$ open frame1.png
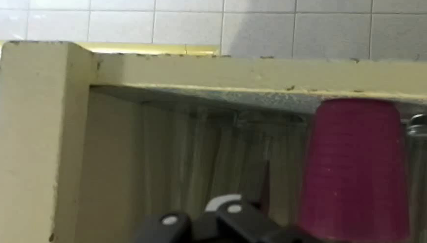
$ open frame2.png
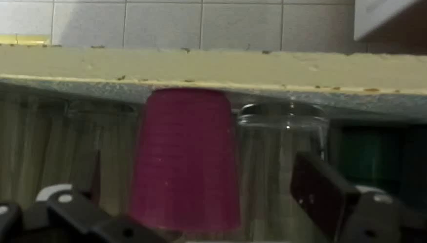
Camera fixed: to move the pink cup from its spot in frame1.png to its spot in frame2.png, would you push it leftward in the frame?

yes

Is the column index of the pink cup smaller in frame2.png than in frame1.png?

yes

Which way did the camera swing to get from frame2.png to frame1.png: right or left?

left

